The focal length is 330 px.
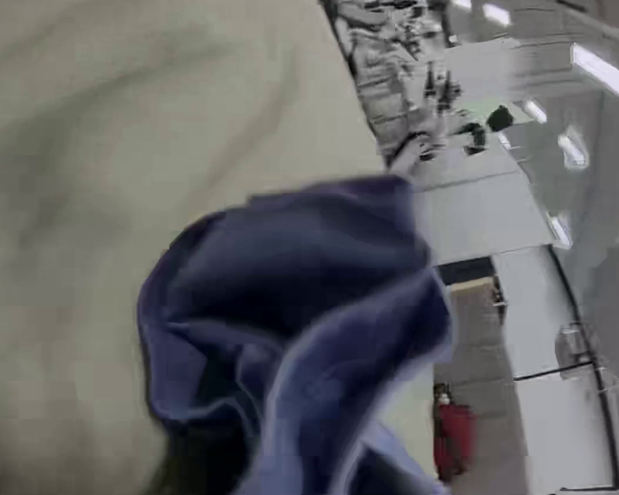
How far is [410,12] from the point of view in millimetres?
2846

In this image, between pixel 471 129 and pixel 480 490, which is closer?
pixel 480 490

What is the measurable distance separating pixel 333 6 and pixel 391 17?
23.90 inches

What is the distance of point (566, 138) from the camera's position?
20.005 ft

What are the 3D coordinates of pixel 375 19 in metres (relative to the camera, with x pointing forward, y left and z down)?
(3.038, -0.713, -2.461)

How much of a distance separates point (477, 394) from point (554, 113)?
8046 millimetres

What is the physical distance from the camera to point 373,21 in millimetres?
3054

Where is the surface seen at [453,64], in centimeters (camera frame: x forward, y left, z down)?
(488.1, -246.3, -317.0)

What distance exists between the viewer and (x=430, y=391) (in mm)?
1042

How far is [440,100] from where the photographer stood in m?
2.18

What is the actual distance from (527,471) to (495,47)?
6.18 m

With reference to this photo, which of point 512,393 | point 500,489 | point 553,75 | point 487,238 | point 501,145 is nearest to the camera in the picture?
point 500,489

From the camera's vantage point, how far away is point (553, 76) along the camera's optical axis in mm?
4520

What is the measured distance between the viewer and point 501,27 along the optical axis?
548.0 cm

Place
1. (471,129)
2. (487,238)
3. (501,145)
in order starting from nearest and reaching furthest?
(471,129)
(487,238)
(501,145)

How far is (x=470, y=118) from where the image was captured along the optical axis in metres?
2.40

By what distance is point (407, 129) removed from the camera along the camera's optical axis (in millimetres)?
4159

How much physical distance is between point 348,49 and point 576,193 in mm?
7080

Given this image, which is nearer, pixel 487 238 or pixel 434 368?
pixel 434 368

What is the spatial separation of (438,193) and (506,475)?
304.7cm

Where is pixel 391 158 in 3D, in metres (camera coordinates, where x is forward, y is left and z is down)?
(2.739, -0.700, -0.763)

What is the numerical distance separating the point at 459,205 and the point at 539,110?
19.082 feet
